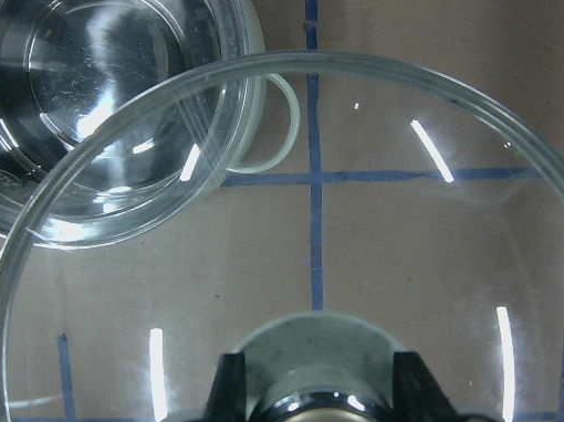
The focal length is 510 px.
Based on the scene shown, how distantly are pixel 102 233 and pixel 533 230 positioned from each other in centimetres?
36.8

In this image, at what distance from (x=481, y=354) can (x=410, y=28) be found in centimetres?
30.6

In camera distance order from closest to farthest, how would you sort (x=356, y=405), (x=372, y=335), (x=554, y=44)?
(x=356, y=405)
(x=372, y=335)
(x=554, y=44)

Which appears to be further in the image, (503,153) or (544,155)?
(503,153)

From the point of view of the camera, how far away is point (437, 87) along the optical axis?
0.194 m

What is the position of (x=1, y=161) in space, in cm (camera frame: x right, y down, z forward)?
(-20.7, -3.6, 37.8)

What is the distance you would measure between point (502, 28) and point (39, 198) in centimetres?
39.6

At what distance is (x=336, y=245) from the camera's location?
1.552 ft

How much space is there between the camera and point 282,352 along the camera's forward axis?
0.502ft

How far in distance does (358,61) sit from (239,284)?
1.065 feet

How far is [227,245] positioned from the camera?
476 mm

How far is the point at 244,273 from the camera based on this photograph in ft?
1.577

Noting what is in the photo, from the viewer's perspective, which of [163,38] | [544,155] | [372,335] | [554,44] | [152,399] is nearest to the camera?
[372,335]

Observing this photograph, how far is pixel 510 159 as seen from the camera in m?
0.454

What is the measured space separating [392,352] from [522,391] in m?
0.415

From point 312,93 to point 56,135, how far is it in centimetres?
21.7

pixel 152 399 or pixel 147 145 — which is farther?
pixel 152 399

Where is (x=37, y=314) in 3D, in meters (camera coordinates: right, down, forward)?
(-0.235, 0.099, 0.496)

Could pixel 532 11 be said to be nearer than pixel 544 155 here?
No

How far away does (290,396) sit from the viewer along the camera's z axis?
13.7cm

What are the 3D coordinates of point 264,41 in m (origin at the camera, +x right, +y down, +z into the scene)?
(-0.015, -0.146, 0.438)

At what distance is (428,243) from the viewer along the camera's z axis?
47.0 centimetres

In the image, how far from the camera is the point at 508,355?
48.9 centimetres
